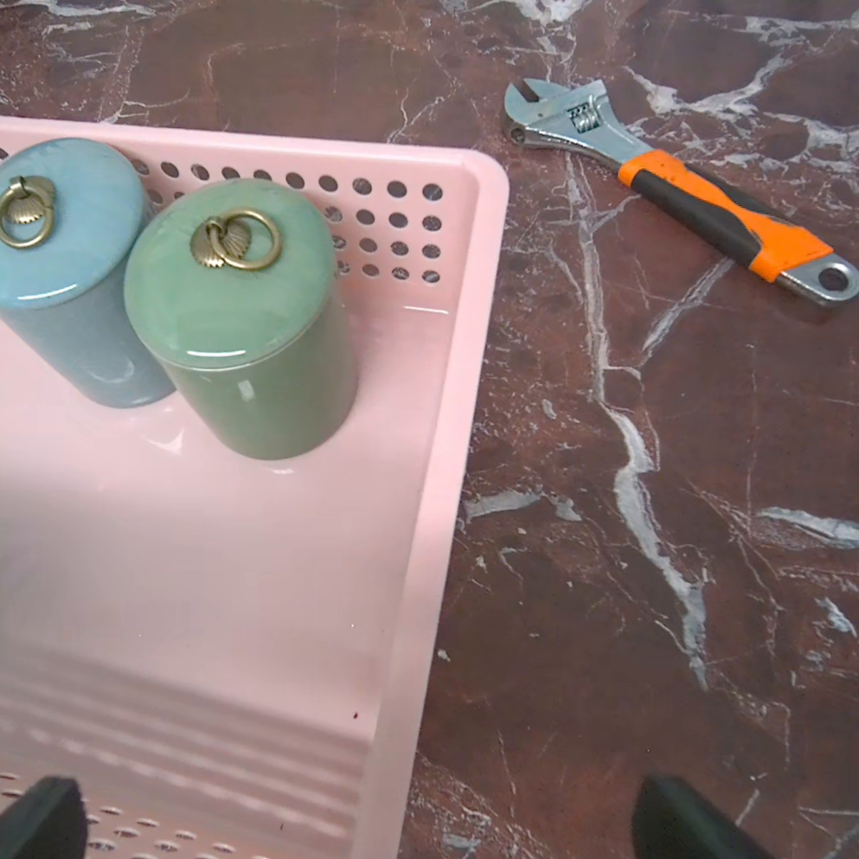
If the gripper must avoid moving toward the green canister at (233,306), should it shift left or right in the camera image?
right
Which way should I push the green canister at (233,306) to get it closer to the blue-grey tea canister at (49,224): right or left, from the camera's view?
left
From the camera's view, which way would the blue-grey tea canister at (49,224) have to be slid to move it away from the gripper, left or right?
left
